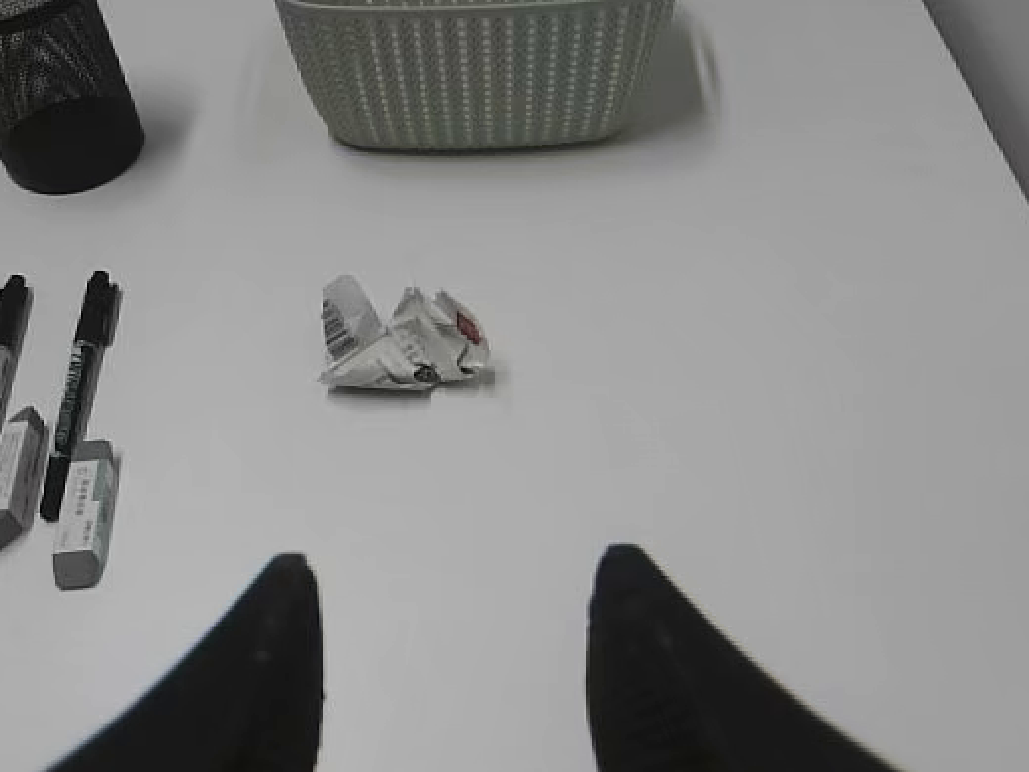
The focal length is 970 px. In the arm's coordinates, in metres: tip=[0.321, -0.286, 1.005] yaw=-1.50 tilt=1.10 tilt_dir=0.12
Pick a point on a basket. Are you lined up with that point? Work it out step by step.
Basket: pixel (473, 68)
Where the gripper would land if lowered vertically: below the picture
Error right in the picture: about 0.002 m
Error up in the picture: about 0.364 m
Picture right, in the arm's axes = (cos(yaw), sin(yaw)) = (cos(-1.50), sin(-1.50)) = (0.071, -0.997)
Picture up, in the arm's axes = (-sin(yaw), cos(yaw)) = (0.997, 0.071)
Move = error right * picture right + error up * picture up = 0.002 * (0.071, -0.997) + 0.364 * (0.997, 0.071) = (0.363, 0.024) m
Goal = tip + move = (0.321, -0.286) + (0.363, 0.024) = (0.684, -0.262) m
Distance to move = sqrt(0.363^2 + 0.024^2) = 0.364 m
Lined up (within 0.02 m)? 0.364 >= 0.02, so no
